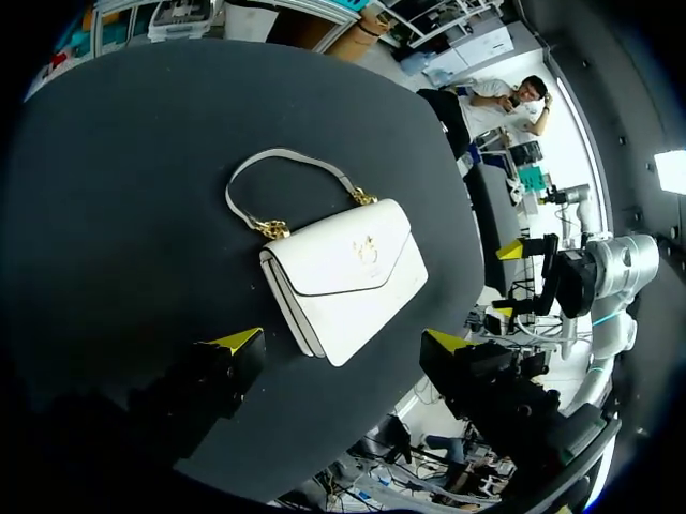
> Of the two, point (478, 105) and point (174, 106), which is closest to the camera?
Point (174, 106).
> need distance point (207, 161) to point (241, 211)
72 mm.
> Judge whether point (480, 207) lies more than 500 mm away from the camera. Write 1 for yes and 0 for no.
1
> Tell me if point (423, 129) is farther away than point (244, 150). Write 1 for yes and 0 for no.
1
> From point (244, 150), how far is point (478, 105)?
1700 mm.
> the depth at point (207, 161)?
199 mm.
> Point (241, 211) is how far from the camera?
219 mm.
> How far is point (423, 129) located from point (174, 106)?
586 mm.
